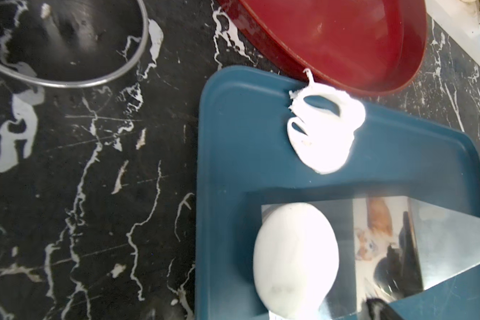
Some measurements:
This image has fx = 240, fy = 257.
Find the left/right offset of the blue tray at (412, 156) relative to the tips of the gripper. right by 16.3 cm
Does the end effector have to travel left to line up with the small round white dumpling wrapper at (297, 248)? nope
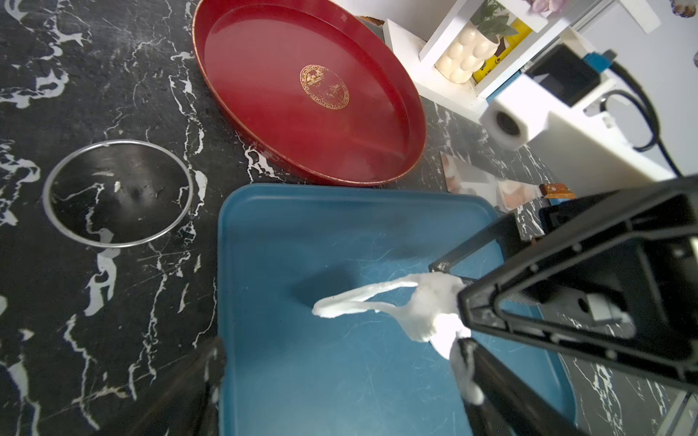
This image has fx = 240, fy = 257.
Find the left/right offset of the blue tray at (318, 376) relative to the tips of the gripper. left by 1.8 cm
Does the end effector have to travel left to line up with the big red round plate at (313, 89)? yep
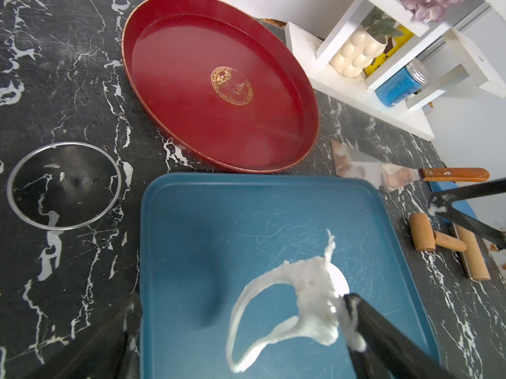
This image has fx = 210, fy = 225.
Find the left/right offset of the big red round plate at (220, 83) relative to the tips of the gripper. left by 3.3 cm
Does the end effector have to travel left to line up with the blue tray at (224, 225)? yep
